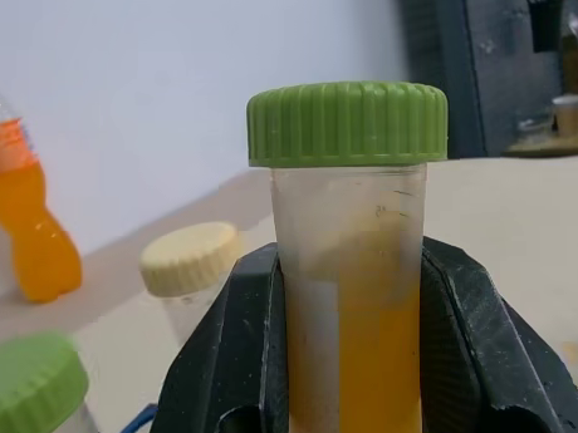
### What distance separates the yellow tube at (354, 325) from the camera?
3.0 in

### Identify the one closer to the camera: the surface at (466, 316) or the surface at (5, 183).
The surface at (466, 316)

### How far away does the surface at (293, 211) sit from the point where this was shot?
3.1 in

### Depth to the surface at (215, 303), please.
3.0 in

